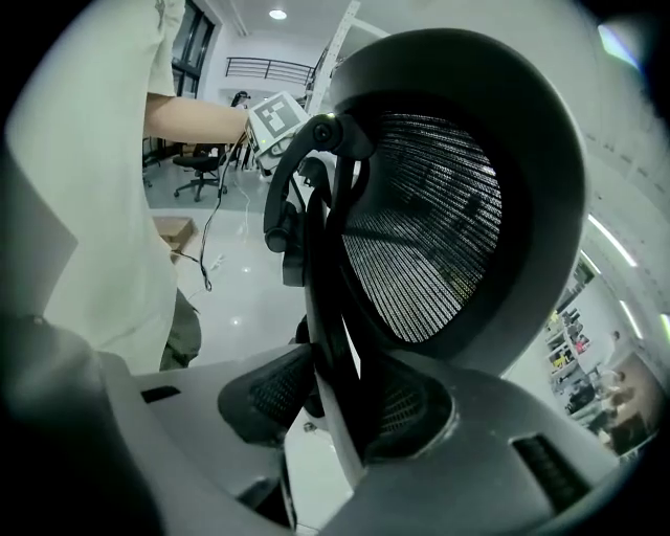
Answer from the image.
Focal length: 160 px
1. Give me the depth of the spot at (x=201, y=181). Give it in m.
1.467
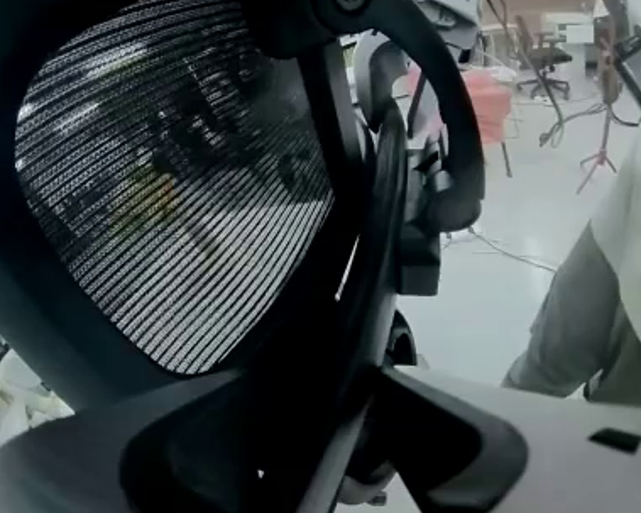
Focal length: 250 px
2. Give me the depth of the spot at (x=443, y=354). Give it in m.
0.997
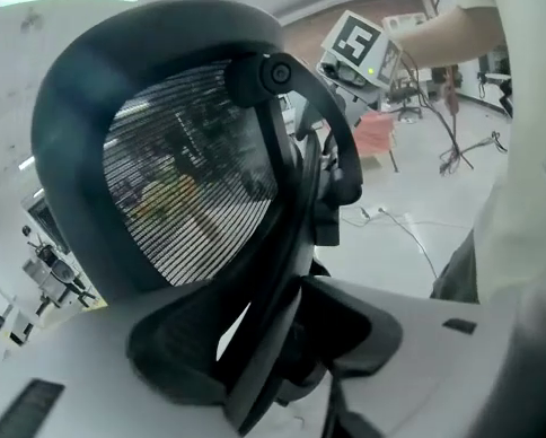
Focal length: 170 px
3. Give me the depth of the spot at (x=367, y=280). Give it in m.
1.025
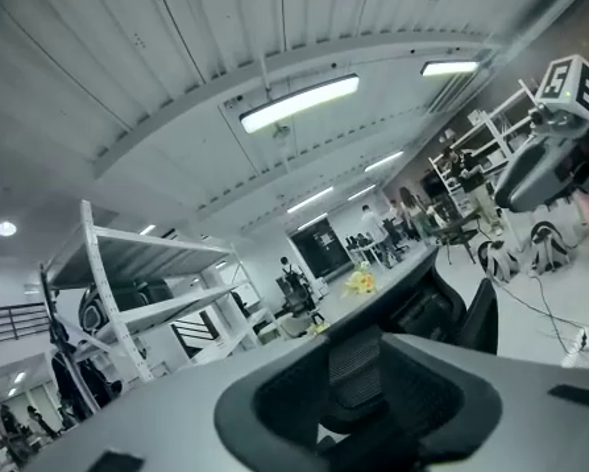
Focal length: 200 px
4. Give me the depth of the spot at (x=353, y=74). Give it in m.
1.553
